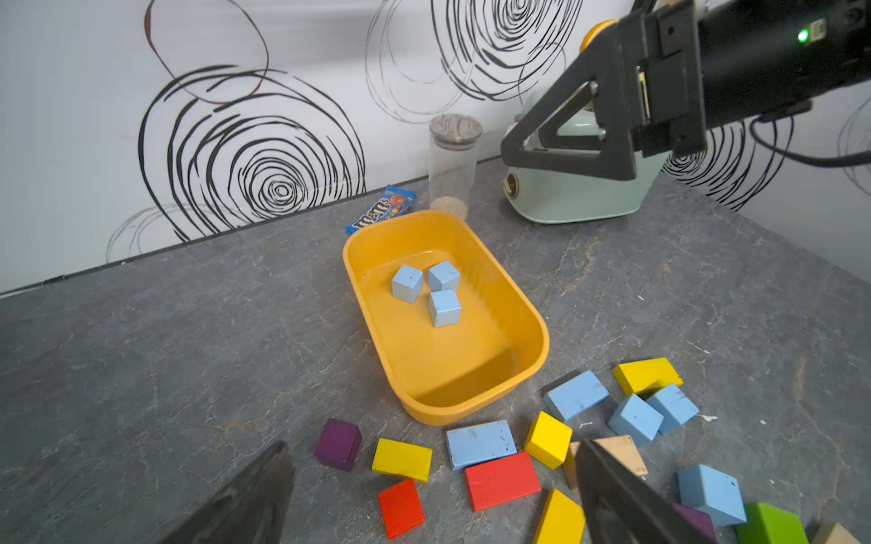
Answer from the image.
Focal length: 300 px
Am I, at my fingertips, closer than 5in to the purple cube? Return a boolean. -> False
